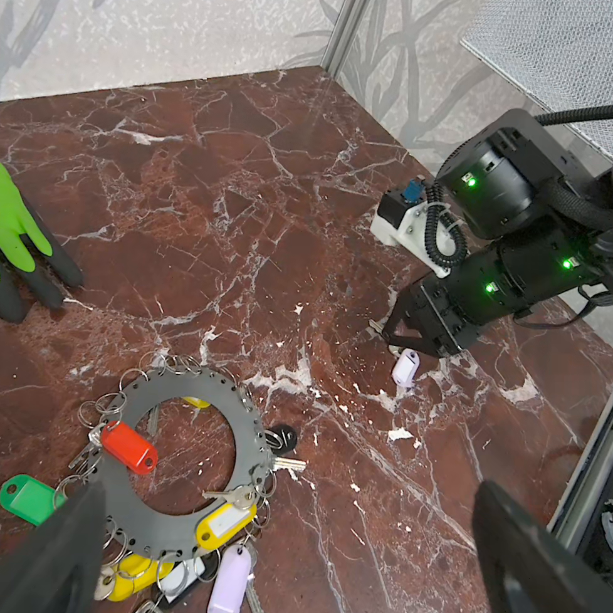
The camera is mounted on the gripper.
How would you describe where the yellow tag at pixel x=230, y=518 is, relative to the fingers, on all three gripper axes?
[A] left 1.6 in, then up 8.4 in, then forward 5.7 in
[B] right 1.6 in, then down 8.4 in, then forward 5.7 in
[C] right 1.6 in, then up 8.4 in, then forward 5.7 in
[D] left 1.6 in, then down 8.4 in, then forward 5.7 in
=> D
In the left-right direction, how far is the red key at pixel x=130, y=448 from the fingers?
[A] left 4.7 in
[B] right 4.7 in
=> A
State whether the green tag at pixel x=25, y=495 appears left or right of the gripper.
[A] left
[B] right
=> A
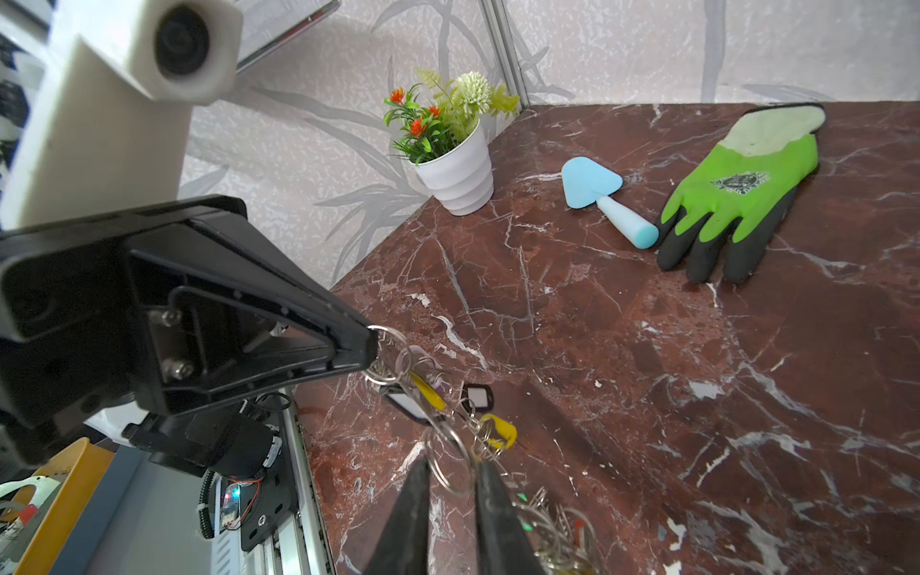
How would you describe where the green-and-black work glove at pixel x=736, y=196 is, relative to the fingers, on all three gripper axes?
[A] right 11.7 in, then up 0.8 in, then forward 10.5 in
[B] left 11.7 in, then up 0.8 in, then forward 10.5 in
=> A
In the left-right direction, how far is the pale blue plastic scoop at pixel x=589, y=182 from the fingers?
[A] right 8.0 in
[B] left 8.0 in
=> A
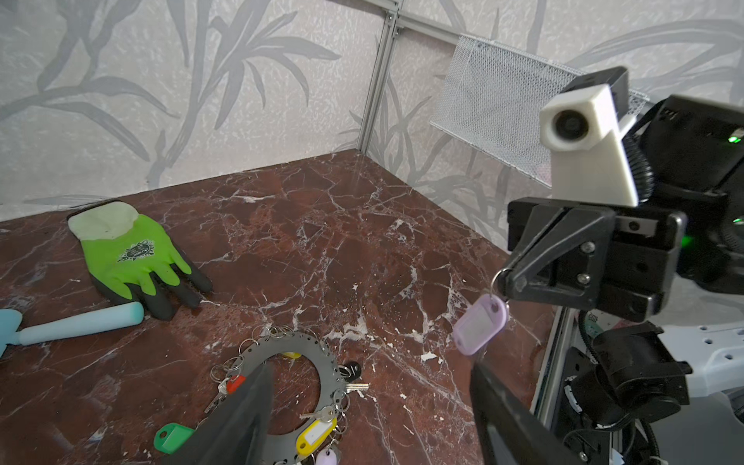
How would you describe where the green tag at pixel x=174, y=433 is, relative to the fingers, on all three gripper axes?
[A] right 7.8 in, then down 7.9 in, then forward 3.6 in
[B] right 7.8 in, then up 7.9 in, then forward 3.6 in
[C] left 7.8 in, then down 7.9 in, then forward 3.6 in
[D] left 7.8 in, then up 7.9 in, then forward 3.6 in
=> C
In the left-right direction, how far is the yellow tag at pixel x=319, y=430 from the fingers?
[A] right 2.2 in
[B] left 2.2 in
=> B
